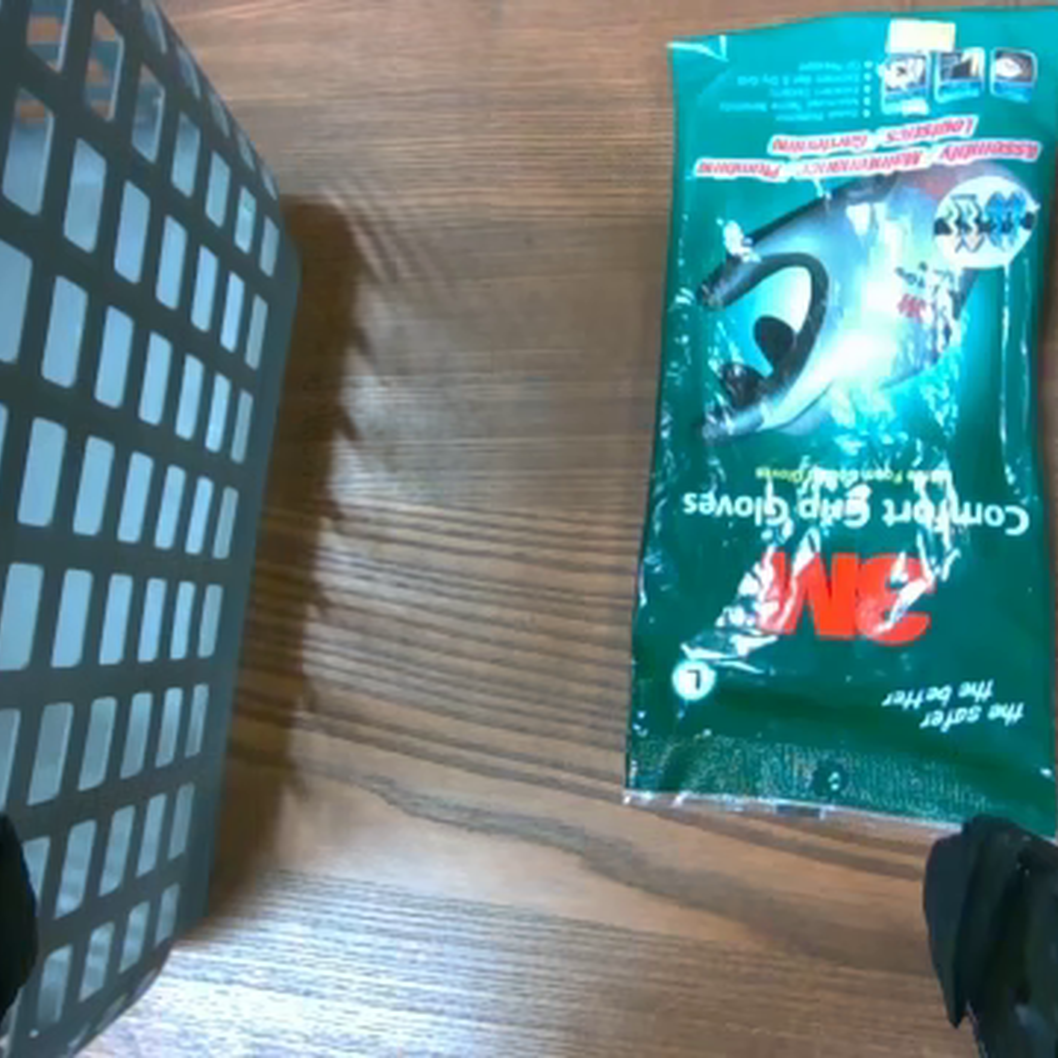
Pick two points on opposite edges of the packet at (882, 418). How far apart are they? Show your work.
True size ~ 12.6 cm
Endpoints: (658, 415), (1034, 421)
Size in the image = sqrt((1034 - 658)**2 + (421 - 415)**2) = 376 px
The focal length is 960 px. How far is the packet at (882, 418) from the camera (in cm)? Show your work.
Depth = focal length * true size / size in the image = 960 * 12.6 / 376 = 32.2 cm
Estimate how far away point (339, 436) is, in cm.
40.3
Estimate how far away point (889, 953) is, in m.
0.329
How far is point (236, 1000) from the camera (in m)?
0.386
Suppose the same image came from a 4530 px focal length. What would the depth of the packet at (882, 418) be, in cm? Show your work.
Depth = focal length * true size / size in the image = 4530 * 12.6 / 376 = 151.8 cm
